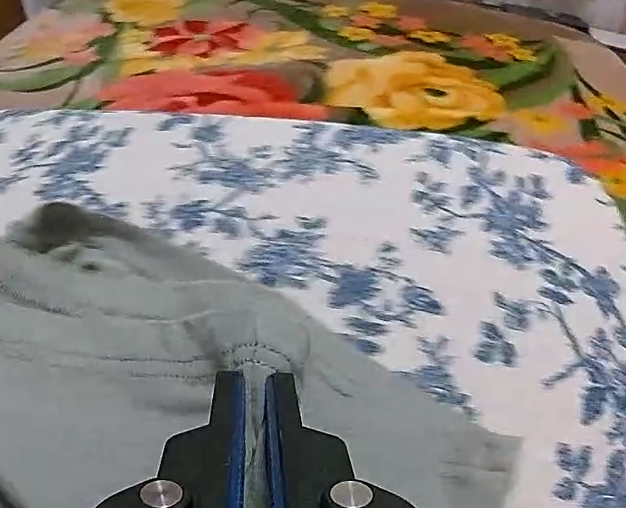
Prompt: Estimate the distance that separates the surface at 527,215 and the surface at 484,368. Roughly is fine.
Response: 4 in

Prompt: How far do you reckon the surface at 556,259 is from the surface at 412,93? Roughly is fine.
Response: 28 in

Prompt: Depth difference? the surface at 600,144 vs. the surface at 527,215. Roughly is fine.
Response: 21 in

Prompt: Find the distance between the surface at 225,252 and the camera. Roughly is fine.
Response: 10 in

